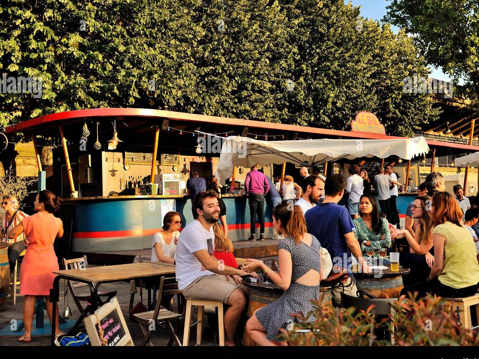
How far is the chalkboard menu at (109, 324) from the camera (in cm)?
267.8
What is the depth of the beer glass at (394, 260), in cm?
519.9
